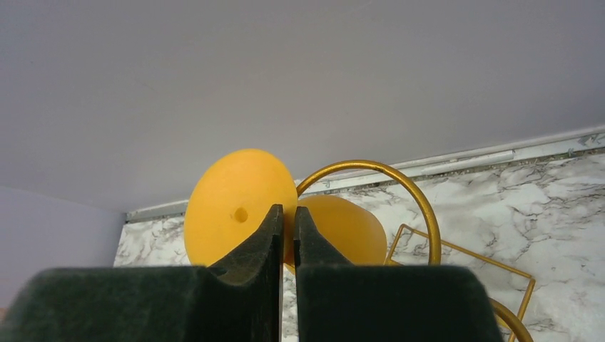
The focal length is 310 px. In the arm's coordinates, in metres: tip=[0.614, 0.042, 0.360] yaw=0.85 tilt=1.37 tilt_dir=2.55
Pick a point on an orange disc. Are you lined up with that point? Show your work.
Orange disc: at (246, 183)
Going straight down, the gripper lands at: (434, 284)
Error right in the image ≈ -0.028 m
Error up in the image ≈ 0.020 m
Image right, in the arm's axes = (cos(yaw), sin(yaw)) = (cos(0.85), sin(0.85)) = (0.660, 0.751)
Image up, in the arm's axes = (-sin(yaw), cos(yaw)) = (-0.751, 0.660)
Move = error right × image right + error up × image up = -0.028 × (0.660, 0.751) + 0.020 × (-0.751, 0.660) = (-0.034, -0.008) m
Target = tip + move = (0.614, 0.042) + (-0.034, -0.008) = (0.580, 0.034) m
Distance to move = √((-0.034)² + (-0.008)²) = 0.035 m
Lined up (within 0.02 m)? 0.035 ≥ 0.02, so no
